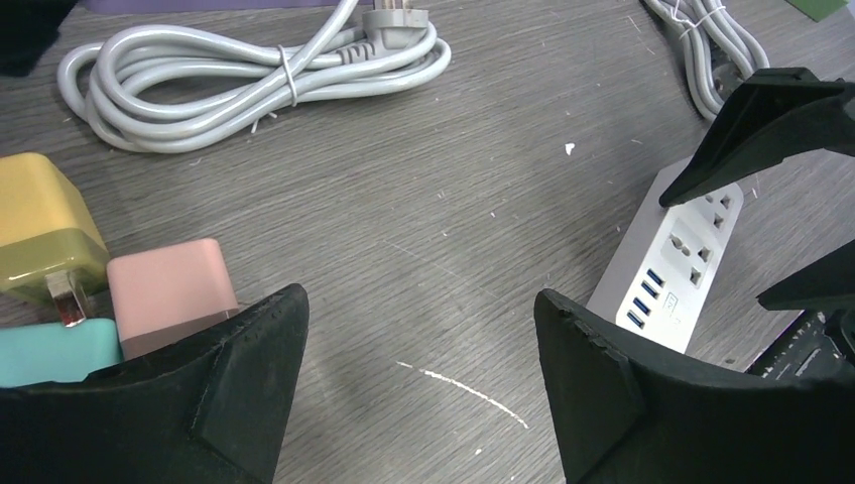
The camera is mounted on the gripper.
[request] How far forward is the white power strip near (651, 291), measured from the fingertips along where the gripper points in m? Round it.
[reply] About 0.05m
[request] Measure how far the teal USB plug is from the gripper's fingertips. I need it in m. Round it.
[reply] About 0.12m
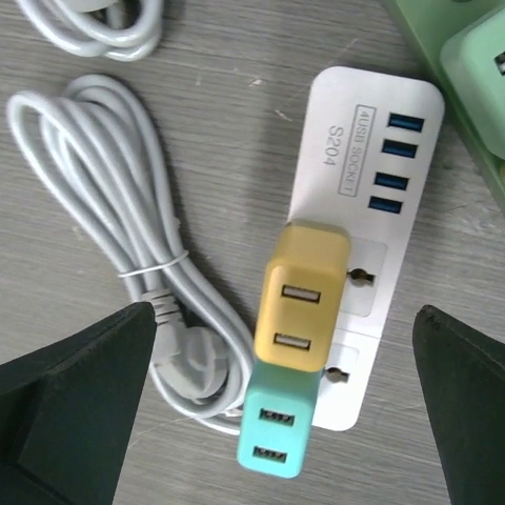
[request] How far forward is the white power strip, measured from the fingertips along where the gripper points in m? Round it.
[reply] About 0.06m
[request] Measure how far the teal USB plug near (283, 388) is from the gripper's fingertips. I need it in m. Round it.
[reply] About 0.03m
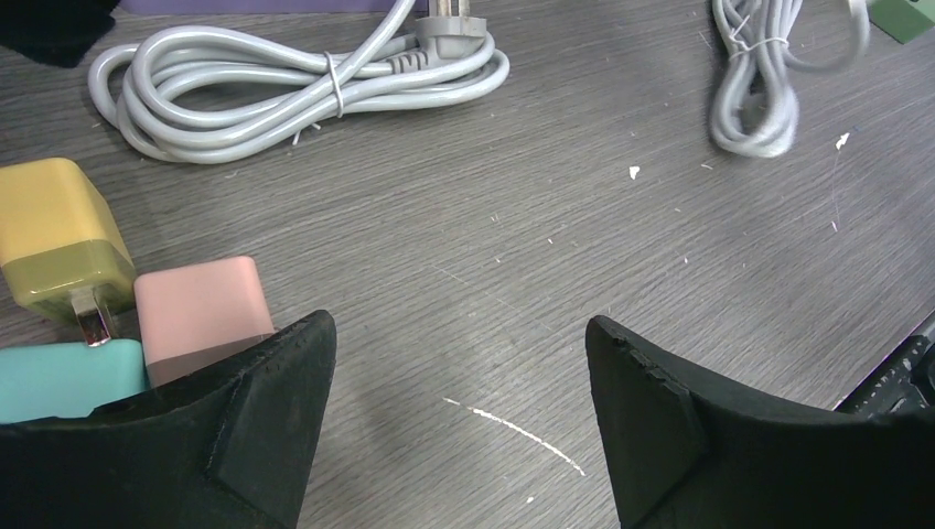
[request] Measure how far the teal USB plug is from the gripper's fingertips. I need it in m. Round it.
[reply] About 0.12m
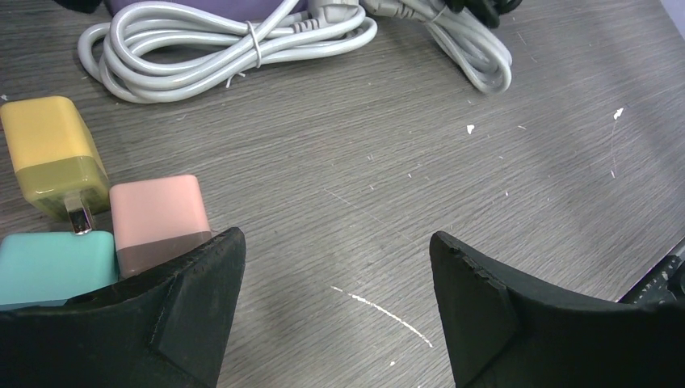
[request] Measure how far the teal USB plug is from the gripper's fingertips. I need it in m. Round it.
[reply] About 0.11m
